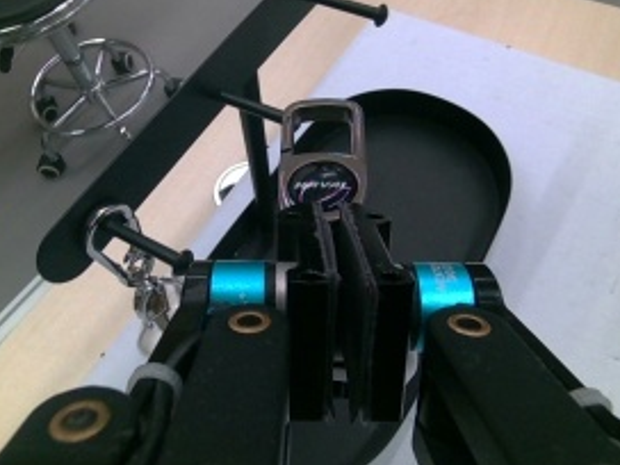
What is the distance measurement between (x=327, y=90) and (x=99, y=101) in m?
0.922

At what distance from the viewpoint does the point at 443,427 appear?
0.240 ft

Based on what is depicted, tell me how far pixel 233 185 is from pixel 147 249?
0.263 metres

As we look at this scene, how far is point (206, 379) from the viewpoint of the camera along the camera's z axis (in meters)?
0.061

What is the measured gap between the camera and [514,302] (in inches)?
13.18

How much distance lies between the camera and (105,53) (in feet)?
4.288

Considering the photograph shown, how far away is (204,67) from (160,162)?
0.131 ft

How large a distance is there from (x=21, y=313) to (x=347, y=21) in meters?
0.942

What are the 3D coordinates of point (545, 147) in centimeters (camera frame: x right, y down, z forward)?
(18.2, -6.7, 39.2)

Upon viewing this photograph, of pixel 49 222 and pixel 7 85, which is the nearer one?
pixel 49 222

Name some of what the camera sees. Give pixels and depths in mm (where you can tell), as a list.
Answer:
- black pegs (254, 108): 181 mm
- silver clasp (121, 251)
- black stand (174, 119): 181 mm

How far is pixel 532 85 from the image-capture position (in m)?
0.423

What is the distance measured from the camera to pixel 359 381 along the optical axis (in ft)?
0.281

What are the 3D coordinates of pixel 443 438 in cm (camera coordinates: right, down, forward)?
(1.9, 3.0, 7.4)

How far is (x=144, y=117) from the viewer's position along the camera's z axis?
50.23 inches

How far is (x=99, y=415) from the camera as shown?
57mm

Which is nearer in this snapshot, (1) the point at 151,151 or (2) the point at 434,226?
(1) the point at 151,151

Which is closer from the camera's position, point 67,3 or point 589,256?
point 589,256
